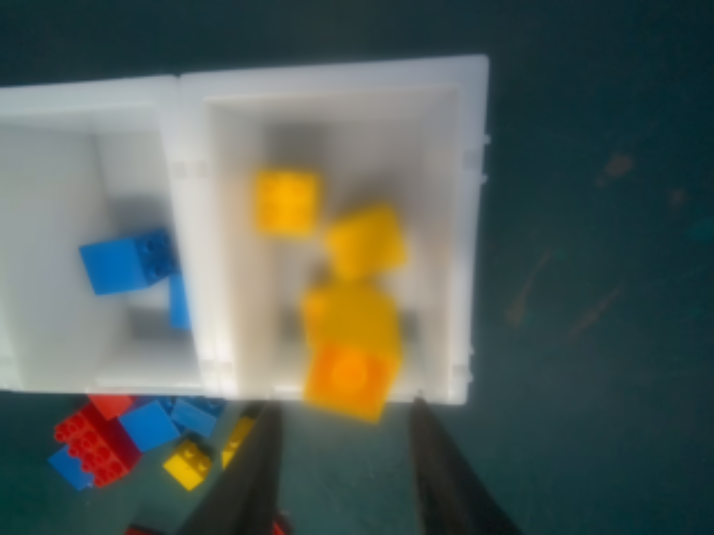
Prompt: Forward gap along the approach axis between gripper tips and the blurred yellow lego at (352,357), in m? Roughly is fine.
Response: About 0.04m, forward only.

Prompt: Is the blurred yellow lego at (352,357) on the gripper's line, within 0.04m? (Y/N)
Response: Y

